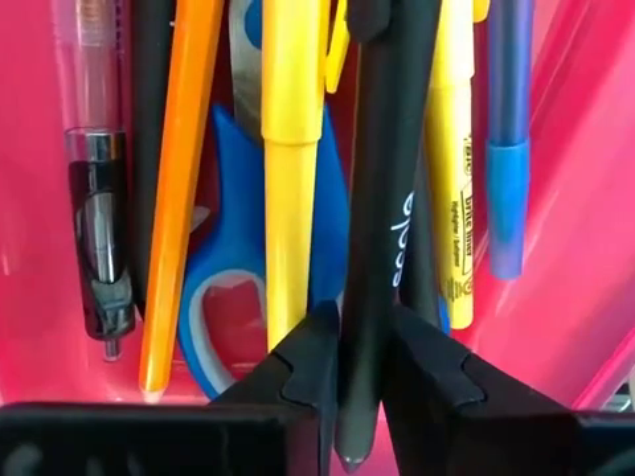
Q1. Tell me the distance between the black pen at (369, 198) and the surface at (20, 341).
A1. Around 5 inches, point to point.

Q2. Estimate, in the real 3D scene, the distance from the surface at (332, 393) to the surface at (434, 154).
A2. It comes to 2 inches.

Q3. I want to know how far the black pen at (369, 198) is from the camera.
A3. About 3 inches.

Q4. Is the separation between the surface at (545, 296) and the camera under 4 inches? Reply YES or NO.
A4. NO

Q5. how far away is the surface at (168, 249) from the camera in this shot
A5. Estimated at 4 inches.

